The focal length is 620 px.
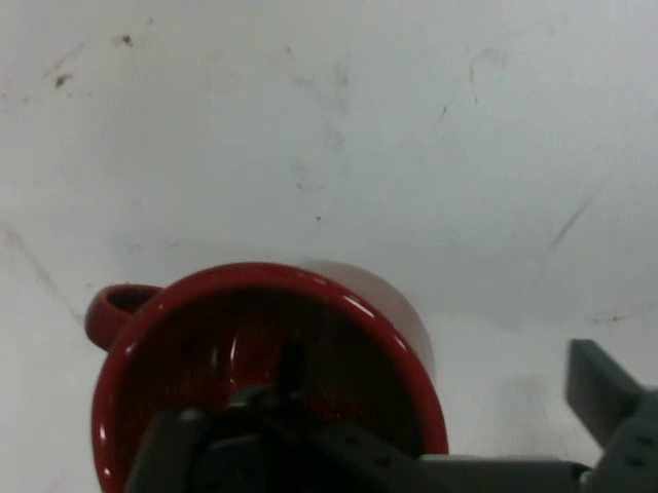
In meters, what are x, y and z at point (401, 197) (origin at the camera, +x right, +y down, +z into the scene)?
(0.027, -0.018, 0.234)

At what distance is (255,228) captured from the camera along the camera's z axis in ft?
0.807

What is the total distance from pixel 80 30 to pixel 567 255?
211 mm

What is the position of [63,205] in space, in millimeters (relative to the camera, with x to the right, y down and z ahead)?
(-112, -17, 264)

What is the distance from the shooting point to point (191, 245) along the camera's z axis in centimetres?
25.3

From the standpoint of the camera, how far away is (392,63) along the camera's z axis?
9.15 inches

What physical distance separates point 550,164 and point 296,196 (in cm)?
9.4

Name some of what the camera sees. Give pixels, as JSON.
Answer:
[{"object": "mug", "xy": [198, 354]}]

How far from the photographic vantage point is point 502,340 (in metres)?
0.229

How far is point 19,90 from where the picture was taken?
0.870 feet

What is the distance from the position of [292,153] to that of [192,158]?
4.2 centimetres

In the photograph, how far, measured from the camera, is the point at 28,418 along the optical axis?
0.898 ft

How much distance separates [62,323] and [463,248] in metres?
0.170

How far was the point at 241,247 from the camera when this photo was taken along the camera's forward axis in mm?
248

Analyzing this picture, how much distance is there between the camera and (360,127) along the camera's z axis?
23.6 cm
